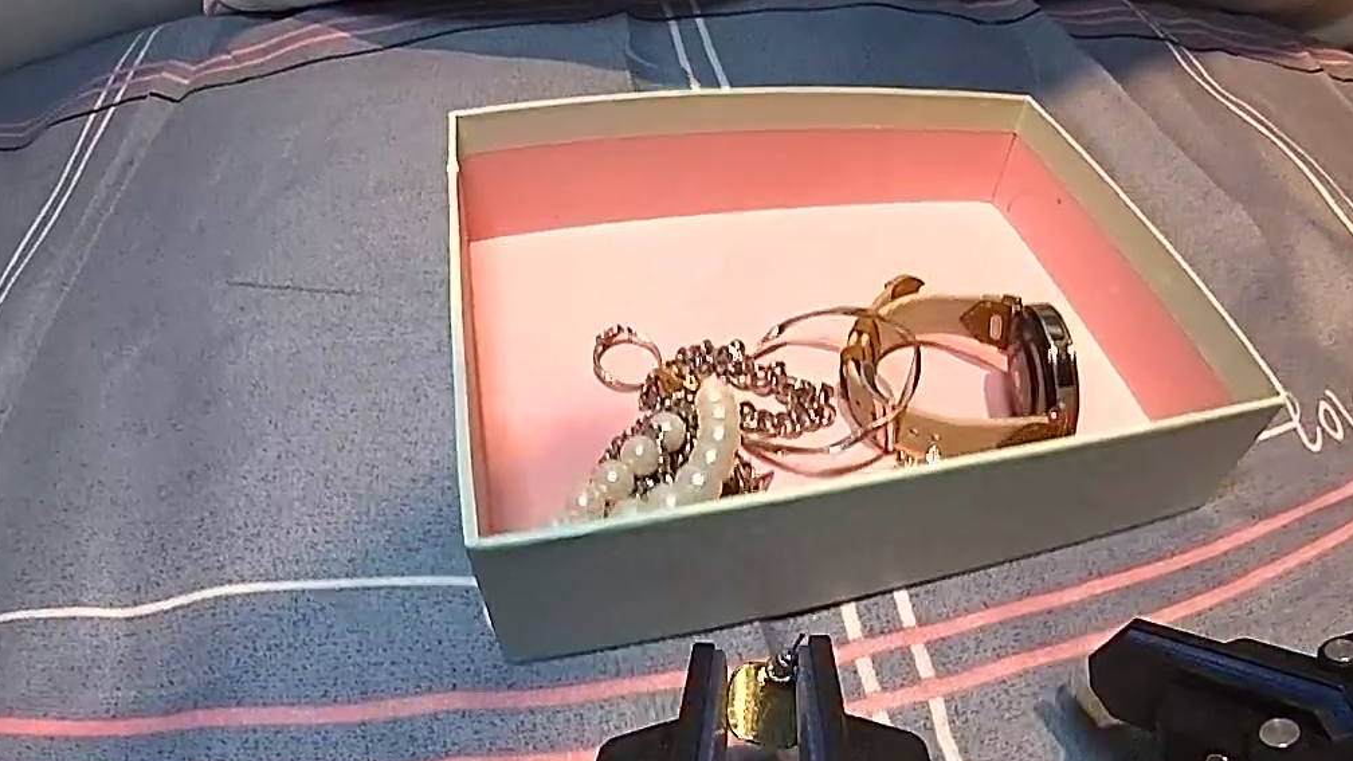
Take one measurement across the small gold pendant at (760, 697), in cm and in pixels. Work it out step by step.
Real span ≈ 1.5 cm
Edge pixels: (759, 660), (762, 748)
Apparent span = √((762 − 759)² + (748 − 660)²) = 88 px
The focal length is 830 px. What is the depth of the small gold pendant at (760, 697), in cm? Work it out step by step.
Depth = focal length × real span / apparent span = 830 × 1.5 / 88 = 14.1 cm
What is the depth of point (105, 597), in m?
0.156
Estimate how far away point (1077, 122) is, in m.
0.342
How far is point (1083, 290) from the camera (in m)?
0.260
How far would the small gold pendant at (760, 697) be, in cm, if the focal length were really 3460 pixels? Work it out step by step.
Depth = focal length × real span / apparent span = 3460 × 1.5 / 88 = 59.0 cm
